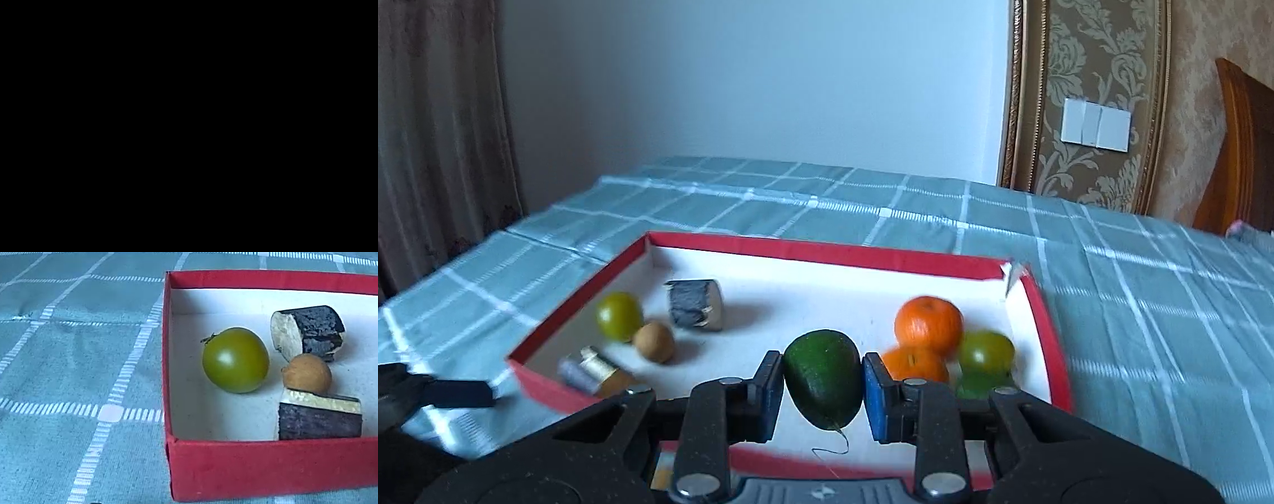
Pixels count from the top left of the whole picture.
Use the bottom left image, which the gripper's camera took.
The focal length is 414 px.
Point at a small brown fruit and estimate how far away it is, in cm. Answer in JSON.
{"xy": [306, 374], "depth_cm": 20.4}
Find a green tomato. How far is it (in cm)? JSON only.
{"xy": [235, 360], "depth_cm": 20.4}
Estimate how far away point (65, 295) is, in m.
0.326
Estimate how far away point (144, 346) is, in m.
0.262
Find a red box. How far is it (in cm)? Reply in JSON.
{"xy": [370, 467], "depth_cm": 16.2}
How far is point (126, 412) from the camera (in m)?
0.208
